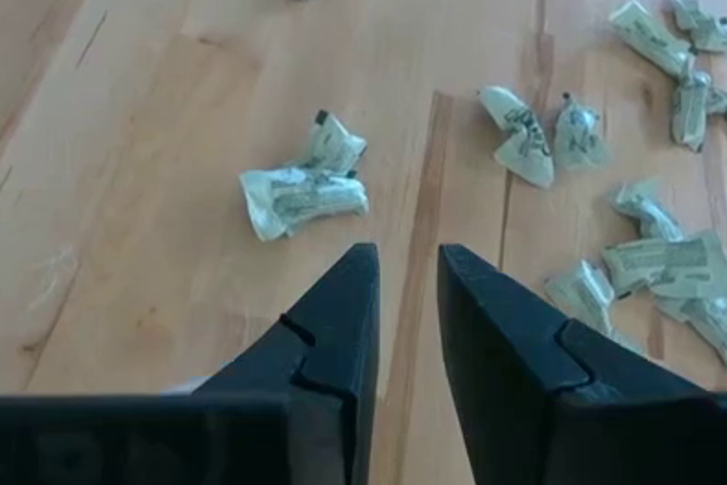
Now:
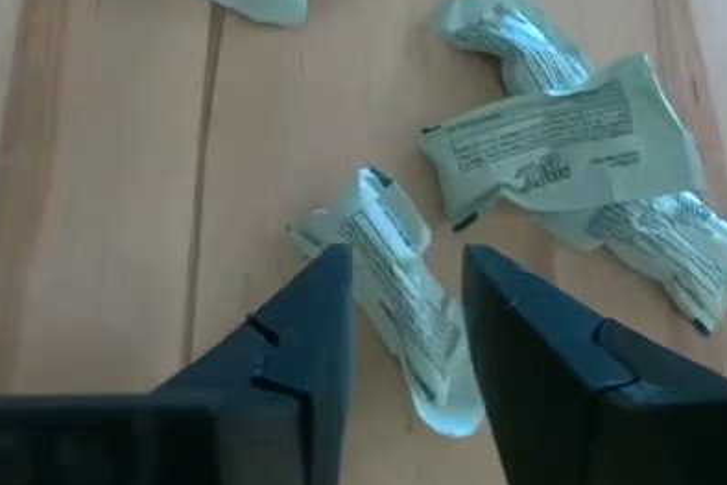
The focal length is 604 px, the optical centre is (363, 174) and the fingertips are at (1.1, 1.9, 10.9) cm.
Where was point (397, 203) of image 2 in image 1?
[599, 278]
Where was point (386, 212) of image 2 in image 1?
[595, 281]
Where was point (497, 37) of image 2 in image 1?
[641, 210]
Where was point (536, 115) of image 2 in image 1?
[660, 249]
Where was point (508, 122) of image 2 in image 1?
[647, 250]
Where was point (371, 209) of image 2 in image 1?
[589, 277]
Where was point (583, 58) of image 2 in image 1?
[681, 227]
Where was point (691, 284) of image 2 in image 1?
out of view
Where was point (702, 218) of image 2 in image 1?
out of view
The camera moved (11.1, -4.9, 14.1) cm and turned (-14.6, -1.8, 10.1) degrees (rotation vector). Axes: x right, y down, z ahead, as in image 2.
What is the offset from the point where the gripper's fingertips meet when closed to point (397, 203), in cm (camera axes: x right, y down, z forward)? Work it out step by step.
Match in image 1: (599, 278)
Lens distortion: small
Without the rotation = (599, 278) rotated by (14.6, 1.8, -10.1) degrees = (622, 79)
Disparity in x = 622 - 397 = 225 px
Pixels from centre = 622 - 363 = 259 px
Depth = (focal length * move right - pixels from centre * move ahead) / disparity = (604 * 11.1 - 259 * 14.1) / 225 = (6704.4 - 3651.9) / 225 = 3052.5 / 225 = 13.6 cm
Right of the camera = (x - centre x) * depth / focal length = (397 - 363) * 13.6 / 604 = 0.8 cm
Down from the camera = (y - centre y) * depth / focal length = (203 - 174) * 13.6 / 604 = 0.7 cm
From the fingertips = (right, down, depth) - fingertips = (0.8, 0.7, 13.6) - (1.1, 1.9, 10.9) = (-0.3, -1.2, 2.7) cm
Between the fingers? no
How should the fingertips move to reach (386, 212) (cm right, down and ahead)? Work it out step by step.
Match in image 1: (595, 281)
Lens distortion: small
Without the rotation = (595, 281) rotated by (14.6, 1.8, -10.1) degrees = (618, 83)
Disparity in x = 618 - 386 = 232 px
Pixels from centre = 618 - 363 = 255 px
Depth = (focal length * move right - pixels from centre * move ahead) / disparity = (604 * 11.1 - 255 * 14.1) / 232 = (6704.4 - 3595.5) / 232 = 3108.9 / 232 = 13.4 cm
Right of the camera = (x - centre x) * depth / focal length = (386 - 363) * 13.4 / 604 = 0.5 cm
Down from the camera = (y - centre y) * depth / focal length = (212 - 174) * 13.4 / 604 = 0.8 cm
From the fingertips = (right, down, depth) - fingertips = (0.5, 0.8, 13.4) - (1.1, 1.9, 10.9) = (-0.6, -1.1, 2.5) cm
Between the fingers? no
